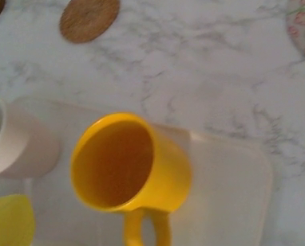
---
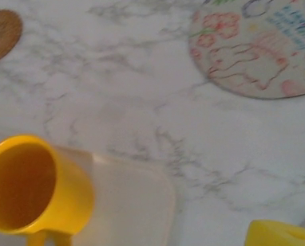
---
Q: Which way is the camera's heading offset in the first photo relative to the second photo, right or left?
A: Left
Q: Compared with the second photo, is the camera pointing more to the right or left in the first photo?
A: Left
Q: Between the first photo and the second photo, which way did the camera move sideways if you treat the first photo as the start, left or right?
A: Right
